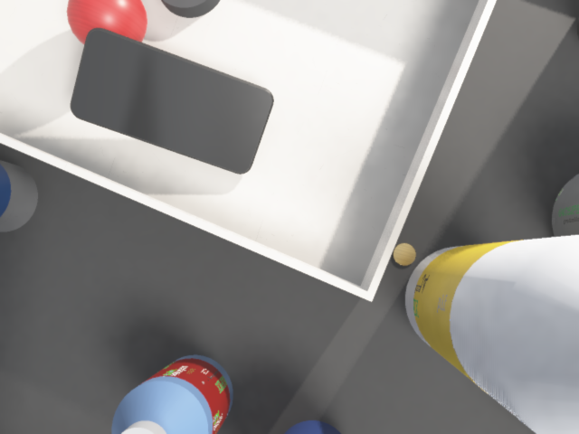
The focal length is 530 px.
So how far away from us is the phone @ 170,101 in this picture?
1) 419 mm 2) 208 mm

1) 419 mm

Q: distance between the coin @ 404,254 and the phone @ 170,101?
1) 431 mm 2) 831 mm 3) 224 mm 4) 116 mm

3) 224 mm

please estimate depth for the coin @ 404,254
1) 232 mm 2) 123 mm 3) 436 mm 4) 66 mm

3) 436 mm

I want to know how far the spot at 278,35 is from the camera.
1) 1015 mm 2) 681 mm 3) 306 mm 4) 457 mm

4) 457 mm

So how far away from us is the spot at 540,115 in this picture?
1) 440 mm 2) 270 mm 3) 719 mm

1) 440 mm

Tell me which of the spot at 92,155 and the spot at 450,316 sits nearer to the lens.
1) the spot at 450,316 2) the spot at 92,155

1) the spot at 450,316

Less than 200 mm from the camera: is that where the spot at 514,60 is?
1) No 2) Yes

1) No

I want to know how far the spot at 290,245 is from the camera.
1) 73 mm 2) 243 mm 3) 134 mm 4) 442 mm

4) 442 mm

